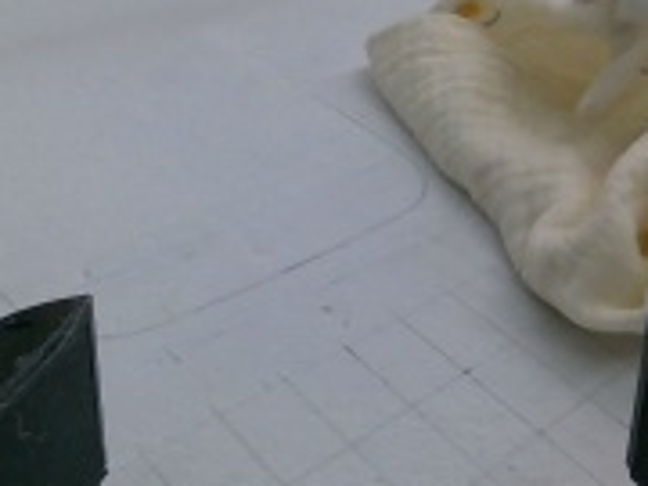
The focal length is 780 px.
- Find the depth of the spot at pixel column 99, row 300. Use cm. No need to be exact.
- 20cm.
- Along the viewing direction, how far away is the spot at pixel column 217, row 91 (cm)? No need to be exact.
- 30cm.
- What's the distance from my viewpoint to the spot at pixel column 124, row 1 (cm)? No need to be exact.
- 36cm.
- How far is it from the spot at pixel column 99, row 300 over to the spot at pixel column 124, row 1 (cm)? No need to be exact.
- 20cm.
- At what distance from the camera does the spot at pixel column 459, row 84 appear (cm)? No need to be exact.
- 28cm.
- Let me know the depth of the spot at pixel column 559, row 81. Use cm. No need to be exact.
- 29cm.
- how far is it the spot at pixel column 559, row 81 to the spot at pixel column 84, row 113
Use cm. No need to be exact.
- 17cm.
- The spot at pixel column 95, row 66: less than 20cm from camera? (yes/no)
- No.
